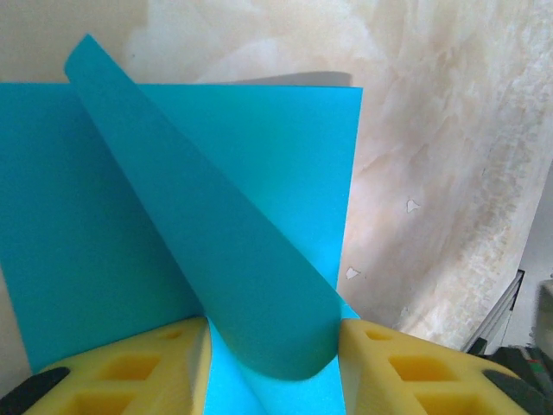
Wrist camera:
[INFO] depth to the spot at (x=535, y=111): 31 centimeters
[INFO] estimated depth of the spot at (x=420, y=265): 20 centimeters
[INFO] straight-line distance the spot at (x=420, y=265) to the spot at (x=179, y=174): 18 centimeters
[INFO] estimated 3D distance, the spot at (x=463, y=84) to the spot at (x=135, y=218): 18 centimeters
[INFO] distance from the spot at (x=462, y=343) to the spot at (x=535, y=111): 25 centimeters
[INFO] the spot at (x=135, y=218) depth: 7 centimeters
